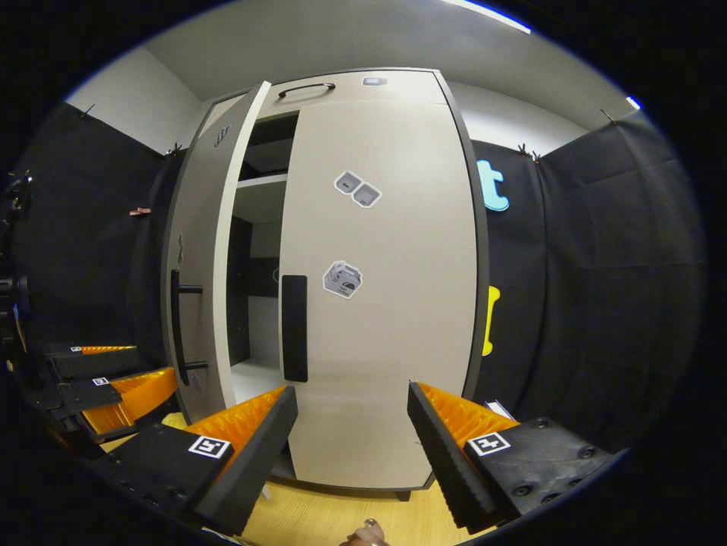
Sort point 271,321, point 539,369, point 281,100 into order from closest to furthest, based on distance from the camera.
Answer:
point 281,100 → point 271,321 → point 539,369

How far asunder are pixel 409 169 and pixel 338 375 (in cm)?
30.8

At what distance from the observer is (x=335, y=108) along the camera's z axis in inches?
11.46

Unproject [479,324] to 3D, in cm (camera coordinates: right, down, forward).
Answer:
(14.6, 7.2, 27.1)

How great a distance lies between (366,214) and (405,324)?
153mm

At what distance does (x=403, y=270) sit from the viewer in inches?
10.87

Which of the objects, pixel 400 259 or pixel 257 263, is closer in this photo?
pixel 400 259

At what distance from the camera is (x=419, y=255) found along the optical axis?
27.6cm

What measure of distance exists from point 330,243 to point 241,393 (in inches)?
15.38

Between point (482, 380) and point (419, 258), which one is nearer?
point (419, 258)

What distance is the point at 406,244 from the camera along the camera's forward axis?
277mm

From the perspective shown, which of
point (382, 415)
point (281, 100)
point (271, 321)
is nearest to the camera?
point (382, 415)

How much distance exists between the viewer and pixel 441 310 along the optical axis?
0.895 ft

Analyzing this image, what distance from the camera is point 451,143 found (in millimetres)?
283

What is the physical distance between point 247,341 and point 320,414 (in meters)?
0.43

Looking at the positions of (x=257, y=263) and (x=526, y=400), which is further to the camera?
(x=526, y=400)

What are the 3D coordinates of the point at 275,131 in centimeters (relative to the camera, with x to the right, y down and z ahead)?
(-17.6, -33.5, 39.7)

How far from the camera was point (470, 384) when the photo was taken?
0.876 ft

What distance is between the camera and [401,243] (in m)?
0.28

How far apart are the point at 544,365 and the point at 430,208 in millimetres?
989

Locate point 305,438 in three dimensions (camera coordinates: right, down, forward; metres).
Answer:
(-0.081, 0.277, 0.270)

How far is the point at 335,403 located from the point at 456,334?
0.605 ft

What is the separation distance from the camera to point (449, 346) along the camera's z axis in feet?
0.89
